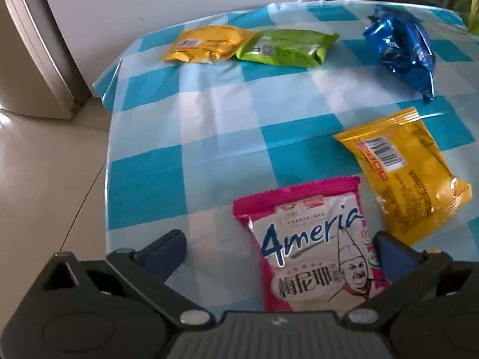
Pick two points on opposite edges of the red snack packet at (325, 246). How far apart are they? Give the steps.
Actual size ≈ 5.6 cm
Endpoints: (261, 264), (369, 234)
Size in pixels = √((369 - 261)² + (264 - 234)²) = 112 px
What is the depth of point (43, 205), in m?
0.473
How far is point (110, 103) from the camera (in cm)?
32.1
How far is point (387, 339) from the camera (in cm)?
5.1
